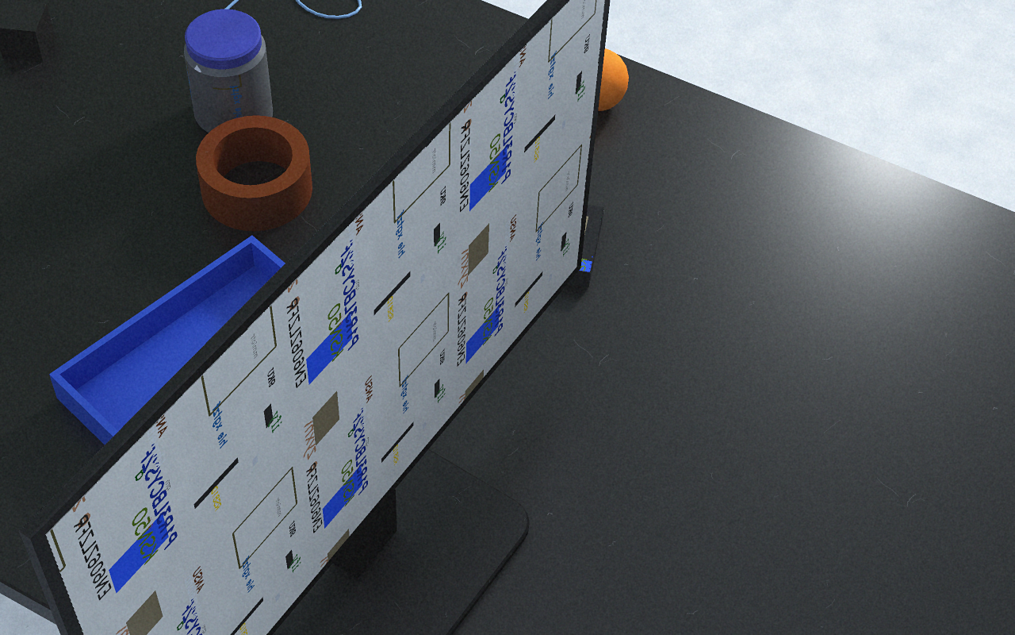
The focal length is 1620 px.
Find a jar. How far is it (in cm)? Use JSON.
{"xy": [227, 68], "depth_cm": 155.7}
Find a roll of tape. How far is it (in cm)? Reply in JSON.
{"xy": [252, 147], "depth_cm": 160.7}
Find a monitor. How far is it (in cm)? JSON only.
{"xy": [350, 389], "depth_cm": 110.3}
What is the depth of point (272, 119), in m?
1.59
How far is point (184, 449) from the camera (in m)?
0.94
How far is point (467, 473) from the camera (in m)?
1.40
